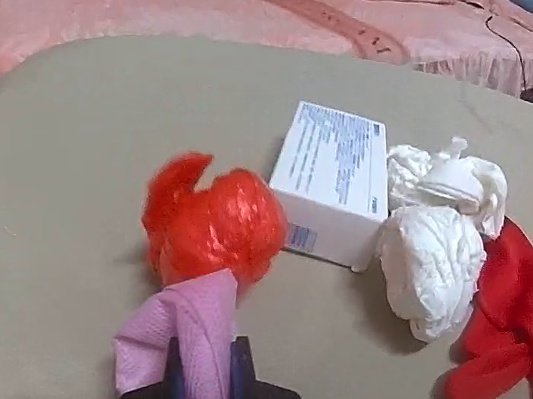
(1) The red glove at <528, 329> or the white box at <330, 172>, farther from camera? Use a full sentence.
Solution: Of the two, the red glove at <528, 329> and the white box at <330, 172>, the farther is the white box.
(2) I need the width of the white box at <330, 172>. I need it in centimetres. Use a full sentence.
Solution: A gripper closing on the white box at <330, 172> needs an opening of about 5.4 cm.
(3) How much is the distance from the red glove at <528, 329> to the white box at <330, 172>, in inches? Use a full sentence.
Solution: As the crow flies, the red glove at <528, 329> to the white box at <330, 172> is 4.7 in.
